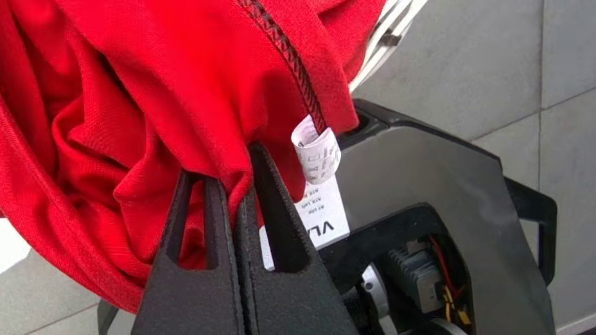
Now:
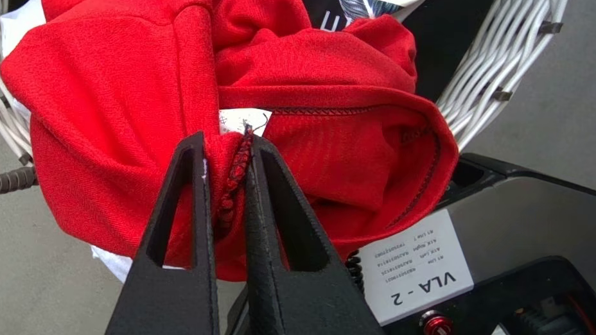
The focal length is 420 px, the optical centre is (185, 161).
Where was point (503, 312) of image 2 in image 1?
[374, 254]
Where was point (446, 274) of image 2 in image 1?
[325, 224]
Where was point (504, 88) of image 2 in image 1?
[394, 31]
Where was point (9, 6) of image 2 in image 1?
out of view
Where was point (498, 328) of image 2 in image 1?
[368, 267]
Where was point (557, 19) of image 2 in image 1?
out of view
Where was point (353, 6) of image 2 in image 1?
out of view
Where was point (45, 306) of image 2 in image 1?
out of view
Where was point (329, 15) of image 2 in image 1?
out of view
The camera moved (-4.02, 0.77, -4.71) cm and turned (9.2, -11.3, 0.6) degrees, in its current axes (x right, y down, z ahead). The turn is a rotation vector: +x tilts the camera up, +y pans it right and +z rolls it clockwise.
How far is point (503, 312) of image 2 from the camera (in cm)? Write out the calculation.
Match in image 1: (374, 254)
Lens distortion: small
Without the rotation = (374, 254) rotated by (-9.2, 11.3, -0.6) degrees = (501, 342)
Disparity in y = 342 − 312 = 30 px
Pixels from centre = 342 − 161 = 181 px
Depth = (focal length × move down − pixels from centre × move ahead) ÷ disparity = (420 × 0.77 − 181 × (-4.71)) ÷ 30 = (323.4 − (-852.51)) ÷ 30 = 1175.91 ÷ 30 = 39.2 cm
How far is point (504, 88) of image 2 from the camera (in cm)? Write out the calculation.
Match in image 1: (394, 31)
Lens distortion: small
Without the rotation = (394, 31) rotated by (-9.2, 11.3, -0.6) degrees = (498, 88)
Disparity in x = 498 − 504 = -6 px, too small to triangulate
Depth by eye ≈ 24.4 cm
